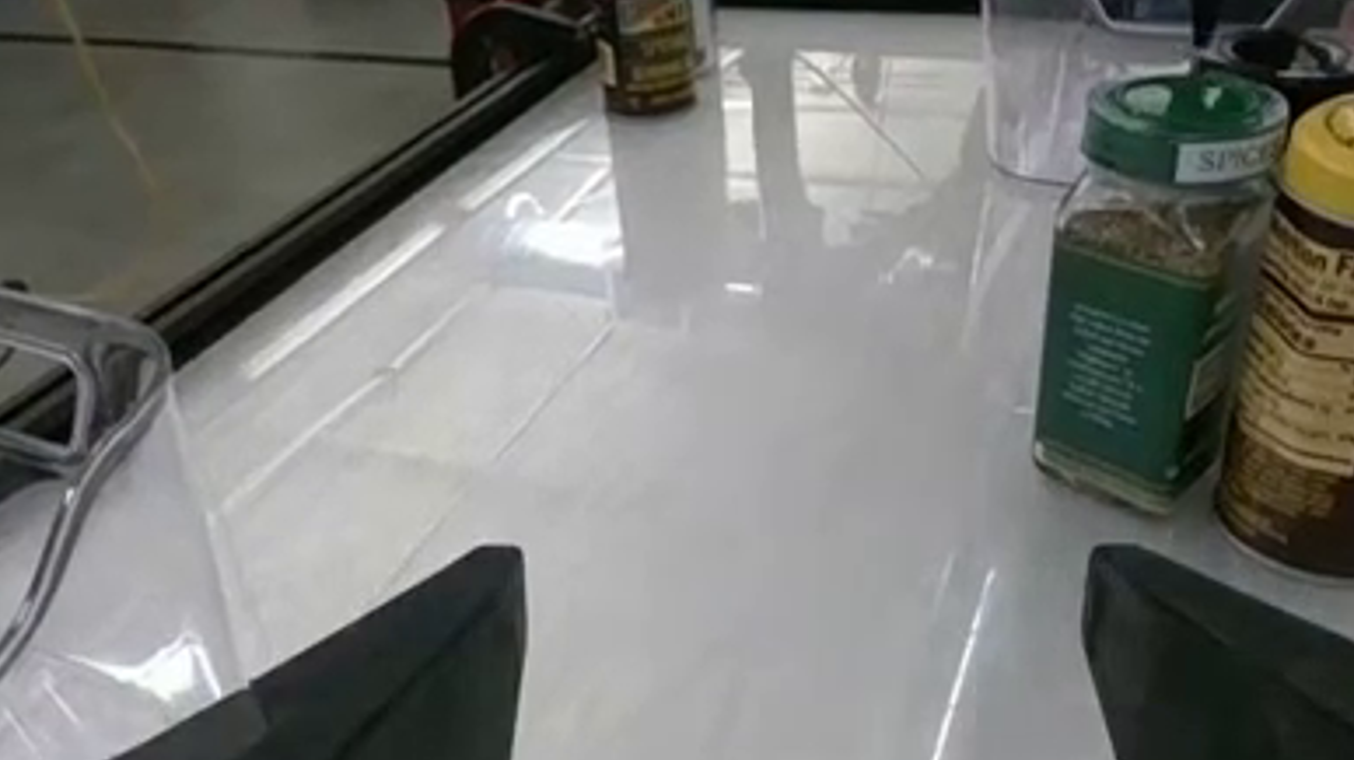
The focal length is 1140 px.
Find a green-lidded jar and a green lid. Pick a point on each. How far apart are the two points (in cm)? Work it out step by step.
Green-lidded jar: pixel (1166, 208), depth ≈ 25.8 cm
Green lid: pixel (1180, 131), depth ≈ 25.0 cm
Difference in the image plane ≈ 1.6 cm
Depth difference = 25.8 - 25.0 = 0.8 cm
Distance = √(difference in the image plane² + depth difference²) = √(1.6² + 0.8²) = 1.8 cm
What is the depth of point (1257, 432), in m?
0.28
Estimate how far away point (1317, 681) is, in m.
0.07
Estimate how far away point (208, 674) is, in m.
0.28
